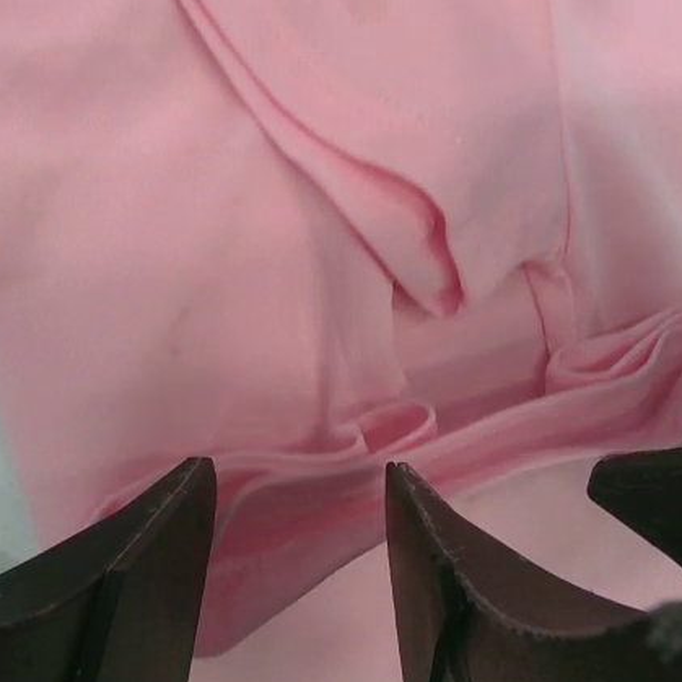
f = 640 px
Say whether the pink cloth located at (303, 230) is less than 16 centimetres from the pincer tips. yes
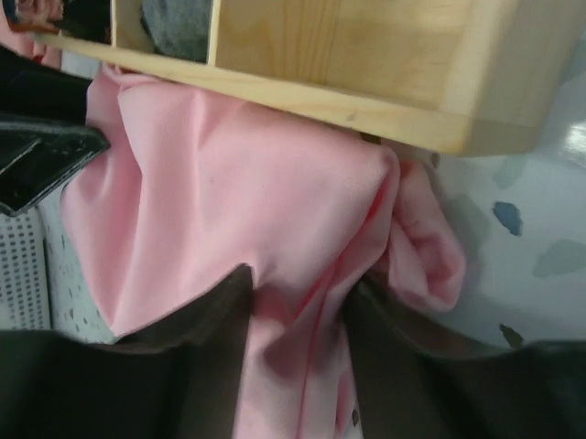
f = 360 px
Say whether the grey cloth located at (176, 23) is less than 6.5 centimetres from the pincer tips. no
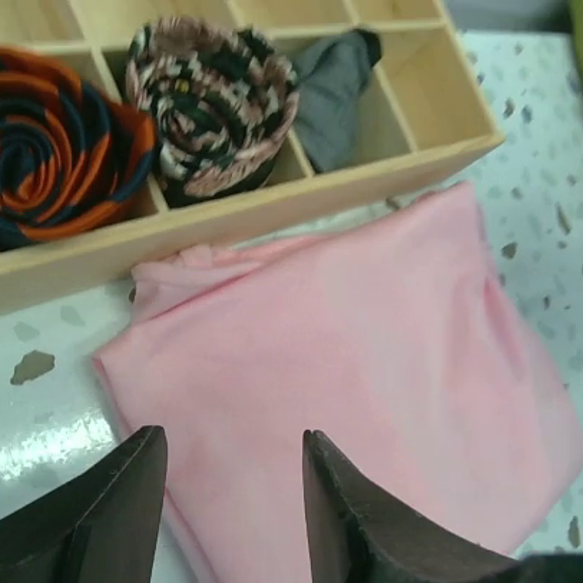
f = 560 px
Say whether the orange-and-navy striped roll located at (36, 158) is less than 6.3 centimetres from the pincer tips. no
